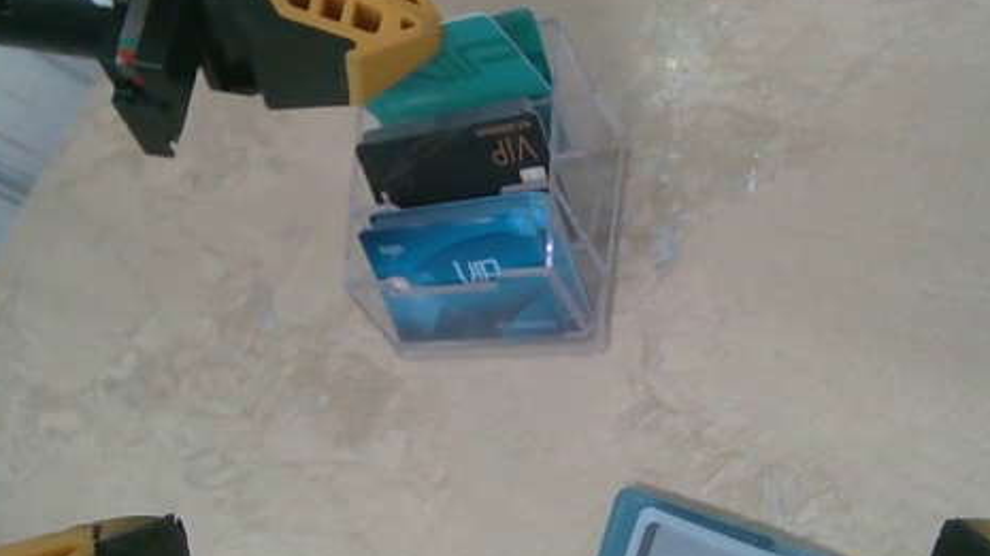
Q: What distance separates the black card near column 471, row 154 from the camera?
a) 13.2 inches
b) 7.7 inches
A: a
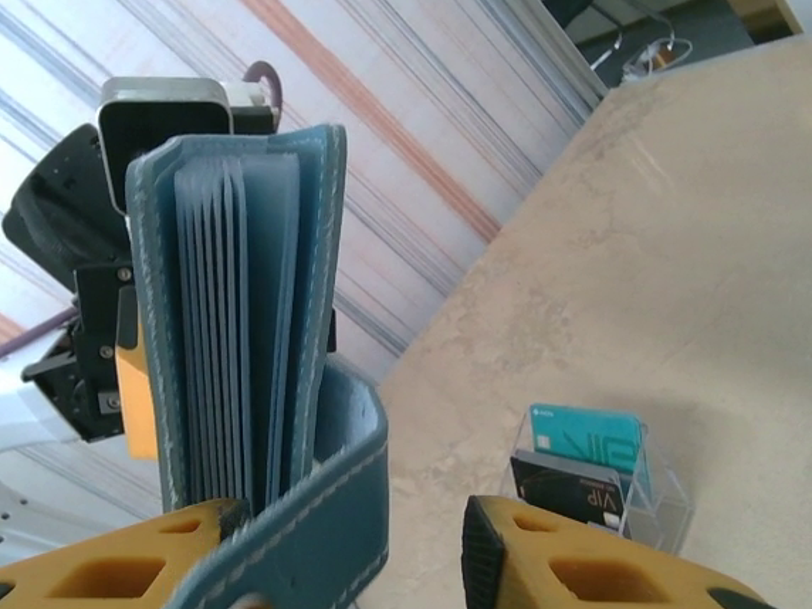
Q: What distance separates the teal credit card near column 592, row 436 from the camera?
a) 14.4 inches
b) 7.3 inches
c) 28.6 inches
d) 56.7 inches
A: a
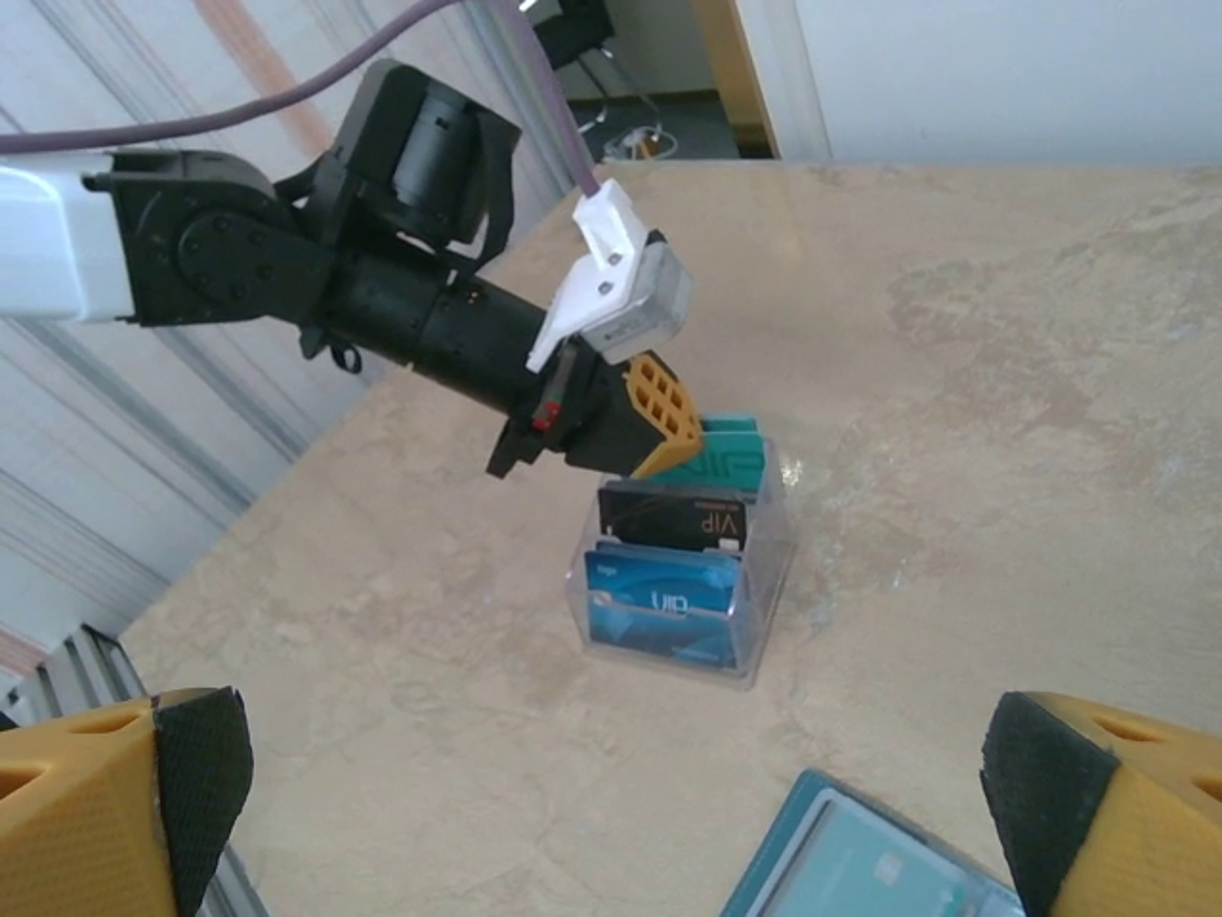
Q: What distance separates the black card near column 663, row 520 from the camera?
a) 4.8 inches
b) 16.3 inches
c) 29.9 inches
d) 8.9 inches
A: b
